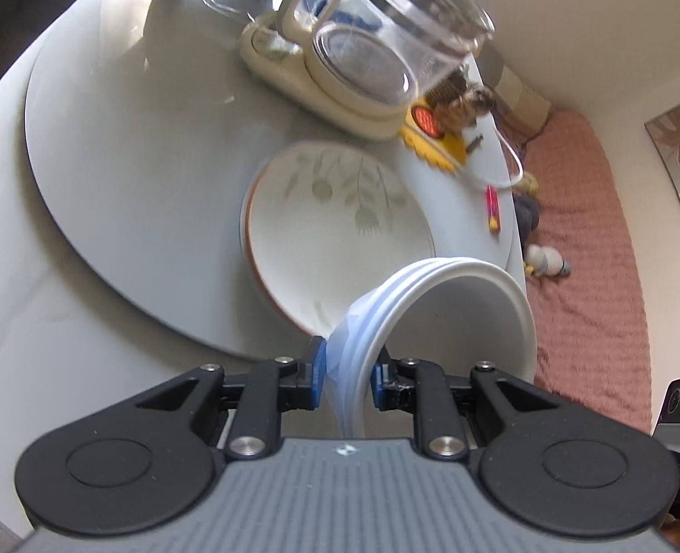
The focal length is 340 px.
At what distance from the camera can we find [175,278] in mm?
250

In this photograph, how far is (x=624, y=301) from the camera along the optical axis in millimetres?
1098

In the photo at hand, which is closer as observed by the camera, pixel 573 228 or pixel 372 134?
pixel 372 134

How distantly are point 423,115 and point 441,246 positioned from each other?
22.5 cm

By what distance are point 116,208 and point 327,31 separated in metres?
0.300

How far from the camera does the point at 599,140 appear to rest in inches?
57.92

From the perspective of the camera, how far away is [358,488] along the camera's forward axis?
5.2 centimetres

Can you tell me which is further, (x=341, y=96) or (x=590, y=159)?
(x=590, y=159)

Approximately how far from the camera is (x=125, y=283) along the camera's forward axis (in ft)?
0.741

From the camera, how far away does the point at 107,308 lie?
0.747 feet

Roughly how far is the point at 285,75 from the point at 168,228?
208mm

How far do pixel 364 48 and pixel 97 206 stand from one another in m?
0.321

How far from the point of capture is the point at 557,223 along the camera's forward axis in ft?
4.528

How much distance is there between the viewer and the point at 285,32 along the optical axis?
30.4 centimetres

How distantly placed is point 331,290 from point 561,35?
1859 millimetres

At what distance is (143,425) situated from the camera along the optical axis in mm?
62

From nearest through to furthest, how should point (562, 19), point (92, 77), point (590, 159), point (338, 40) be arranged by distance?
point (92, 77)
point (338, 40)
point (562, 19)
point (590, 159)

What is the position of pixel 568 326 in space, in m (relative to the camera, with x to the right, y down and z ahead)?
(0.972, 0.219, 1.216)

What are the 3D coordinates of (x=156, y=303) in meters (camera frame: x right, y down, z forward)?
(-0.141, 0.021, 0.237)

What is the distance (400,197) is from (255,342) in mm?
206

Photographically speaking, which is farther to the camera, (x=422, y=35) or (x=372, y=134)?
(x=372, y=134)

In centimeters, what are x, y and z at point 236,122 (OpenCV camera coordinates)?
(-10.7, -15.7, 31.5)

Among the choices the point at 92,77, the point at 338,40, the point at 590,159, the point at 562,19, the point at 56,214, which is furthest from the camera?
the point at 590,159
